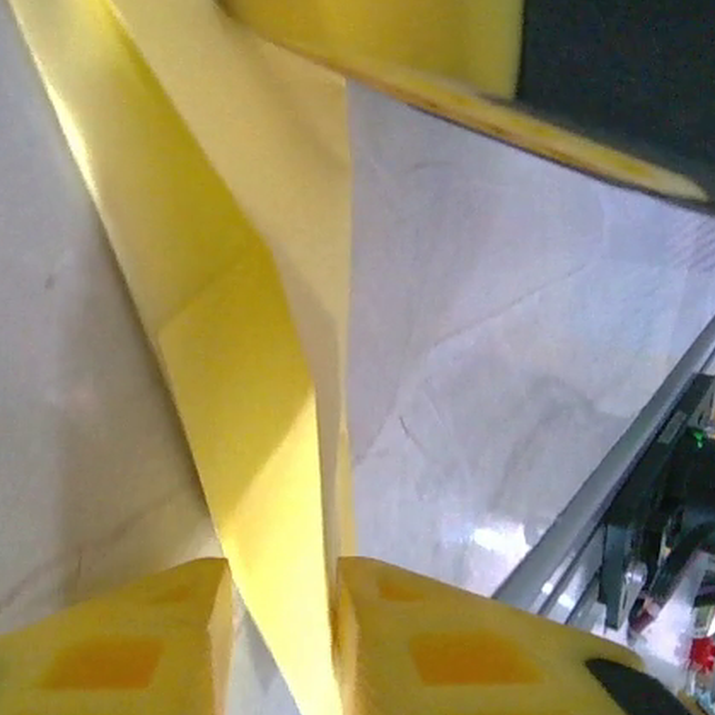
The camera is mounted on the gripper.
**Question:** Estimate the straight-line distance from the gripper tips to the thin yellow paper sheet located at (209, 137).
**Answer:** About 0.062 m.

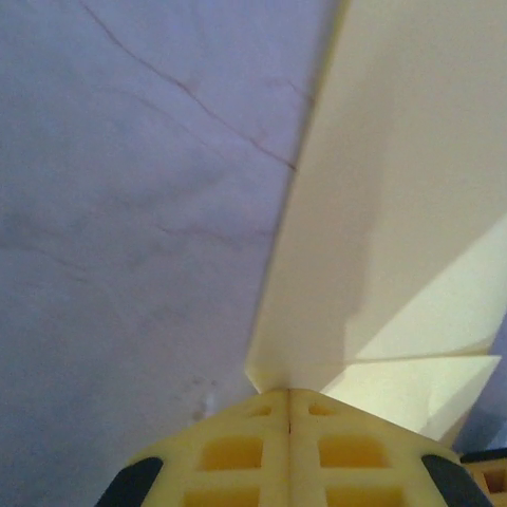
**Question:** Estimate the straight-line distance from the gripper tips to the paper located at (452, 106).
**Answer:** About 0.081 m.

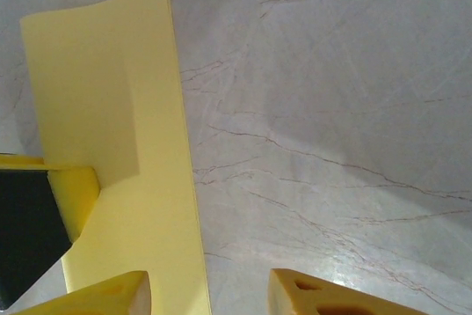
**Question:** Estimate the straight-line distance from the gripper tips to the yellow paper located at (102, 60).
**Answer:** About 0.131 m.

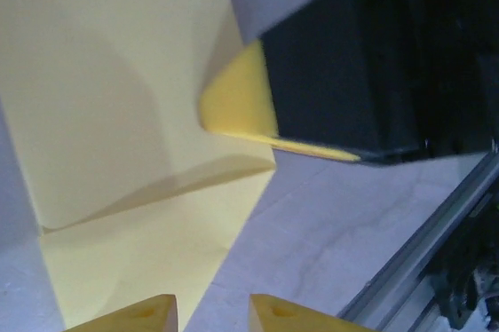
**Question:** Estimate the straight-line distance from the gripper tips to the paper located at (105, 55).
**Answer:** About 0.115 m.

